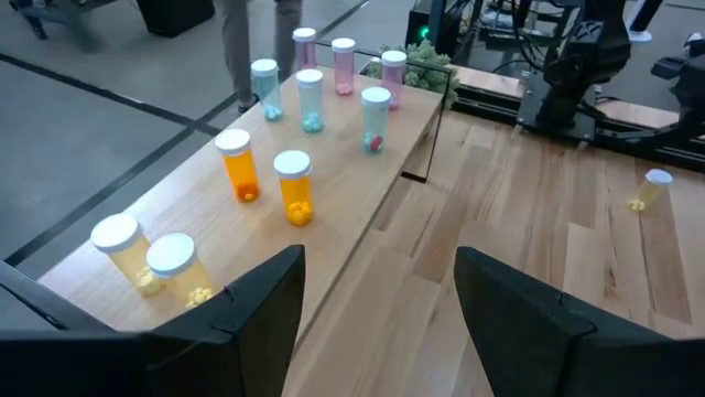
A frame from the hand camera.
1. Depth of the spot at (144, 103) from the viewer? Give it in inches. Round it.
88in
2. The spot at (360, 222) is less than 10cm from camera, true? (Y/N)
N
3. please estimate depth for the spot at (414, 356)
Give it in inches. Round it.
14in
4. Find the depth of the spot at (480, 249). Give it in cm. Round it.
46cm
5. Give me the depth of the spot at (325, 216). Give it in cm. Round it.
30cm
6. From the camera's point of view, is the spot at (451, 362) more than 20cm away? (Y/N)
Y
